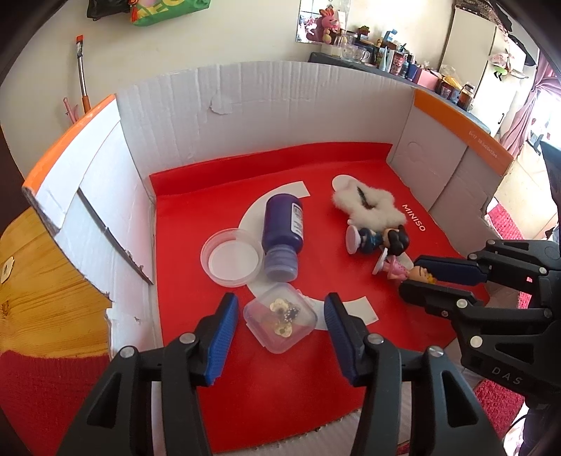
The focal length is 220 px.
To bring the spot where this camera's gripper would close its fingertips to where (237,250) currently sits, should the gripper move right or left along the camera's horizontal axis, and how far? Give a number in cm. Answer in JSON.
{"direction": "left", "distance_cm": 2.9}

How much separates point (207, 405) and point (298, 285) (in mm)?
95

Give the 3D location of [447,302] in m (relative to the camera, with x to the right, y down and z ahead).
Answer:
(0.097, 0.034, 0.093)

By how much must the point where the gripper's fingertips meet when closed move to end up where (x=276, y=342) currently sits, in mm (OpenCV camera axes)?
(-2, 19, -22)

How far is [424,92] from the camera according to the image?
5.50 inches

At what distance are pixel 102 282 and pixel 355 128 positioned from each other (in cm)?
23.4

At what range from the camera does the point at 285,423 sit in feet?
0.28

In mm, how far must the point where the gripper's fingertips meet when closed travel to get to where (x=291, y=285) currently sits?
12

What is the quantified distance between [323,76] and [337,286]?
16.7cm

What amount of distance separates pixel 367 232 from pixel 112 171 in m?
0.18

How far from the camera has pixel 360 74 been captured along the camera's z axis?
0.451 feet

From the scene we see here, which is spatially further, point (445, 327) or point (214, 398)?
point (445, 327)

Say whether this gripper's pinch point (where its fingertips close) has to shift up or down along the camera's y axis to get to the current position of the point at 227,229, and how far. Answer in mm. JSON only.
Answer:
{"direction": "up", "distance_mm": 44}

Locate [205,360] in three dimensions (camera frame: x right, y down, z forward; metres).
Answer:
(-0.027, 0.041, 0.065)

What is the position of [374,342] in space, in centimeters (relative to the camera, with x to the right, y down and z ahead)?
(3.6, 3.8, 7.0)

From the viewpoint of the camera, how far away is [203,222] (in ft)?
0.52

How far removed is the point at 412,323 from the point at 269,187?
0.16 m

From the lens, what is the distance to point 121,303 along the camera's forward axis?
0.09 metres

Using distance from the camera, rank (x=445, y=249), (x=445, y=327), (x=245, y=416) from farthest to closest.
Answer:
(x=445, y=249)
(x=445, y=327)
(x=245, y=416)

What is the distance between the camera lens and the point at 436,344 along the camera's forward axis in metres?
0.11

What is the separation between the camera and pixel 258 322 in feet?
0.36

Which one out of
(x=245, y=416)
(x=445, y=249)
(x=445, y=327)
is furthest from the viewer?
(x=445, y=249)

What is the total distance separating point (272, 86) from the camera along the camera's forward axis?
5.28 inches

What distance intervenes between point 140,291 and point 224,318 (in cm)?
6.7

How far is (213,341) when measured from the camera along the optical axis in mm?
73

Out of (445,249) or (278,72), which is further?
(445,249)

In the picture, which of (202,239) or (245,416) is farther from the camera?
(202,239)
